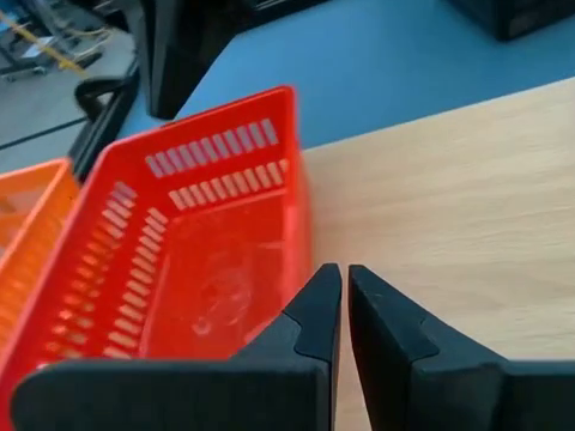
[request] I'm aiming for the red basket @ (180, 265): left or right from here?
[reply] left
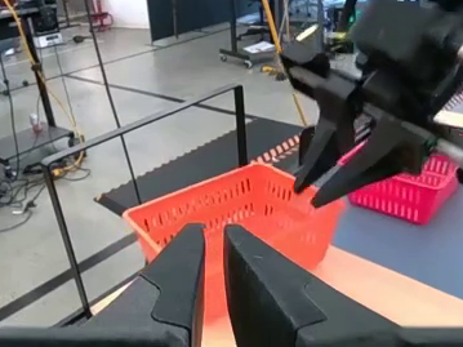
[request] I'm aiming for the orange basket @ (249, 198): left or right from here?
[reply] right
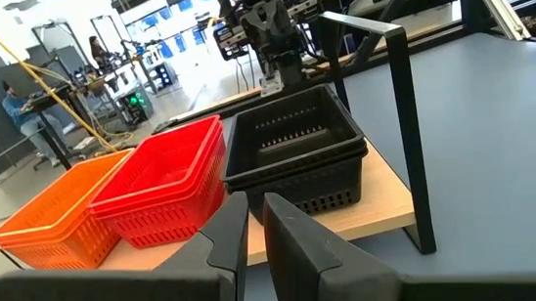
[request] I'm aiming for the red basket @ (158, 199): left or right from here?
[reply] left
